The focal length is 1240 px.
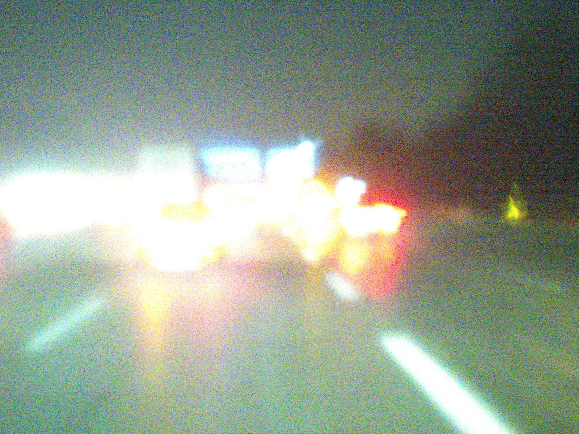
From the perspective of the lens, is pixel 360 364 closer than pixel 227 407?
No

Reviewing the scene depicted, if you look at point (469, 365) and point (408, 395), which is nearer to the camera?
point (408, 395)

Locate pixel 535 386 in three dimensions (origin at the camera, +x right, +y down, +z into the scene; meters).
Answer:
(2.03, 1.39, 10.24)

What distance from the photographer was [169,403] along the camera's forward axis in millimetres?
9231

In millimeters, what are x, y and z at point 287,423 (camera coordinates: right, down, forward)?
(-10, 1398, 8451)

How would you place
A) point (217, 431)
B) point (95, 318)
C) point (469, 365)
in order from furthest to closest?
1. point (95, 318)
2. point (469, 365)
3. point (217, 431)

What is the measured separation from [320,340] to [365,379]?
2935 mm

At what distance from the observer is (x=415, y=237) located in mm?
42203

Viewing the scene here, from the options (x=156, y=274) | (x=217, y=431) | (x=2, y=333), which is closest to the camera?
(x=217, y=431)

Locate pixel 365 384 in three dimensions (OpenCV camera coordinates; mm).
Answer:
(636, 1399, 10434)

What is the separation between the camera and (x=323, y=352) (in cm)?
1238

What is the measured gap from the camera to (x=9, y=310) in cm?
1646

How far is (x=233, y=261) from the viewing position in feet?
72.7

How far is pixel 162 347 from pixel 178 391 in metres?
2.73

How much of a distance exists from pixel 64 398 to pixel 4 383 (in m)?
0.84

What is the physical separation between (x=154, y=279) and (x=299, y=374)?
38.0 feet

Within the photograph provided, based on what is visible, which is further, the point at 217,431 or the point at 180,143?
the point at 180,143

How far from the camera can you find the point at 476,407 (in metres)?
9.32

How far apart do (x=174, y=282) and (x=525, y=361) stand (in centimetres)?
1076

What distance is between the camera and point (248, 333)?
46.5ft

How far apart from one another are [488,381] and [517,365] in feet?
4.25

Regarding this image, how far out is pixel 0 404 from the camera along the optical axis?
9.05 meters

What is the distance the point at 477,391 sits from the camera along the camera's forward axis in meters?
9.99
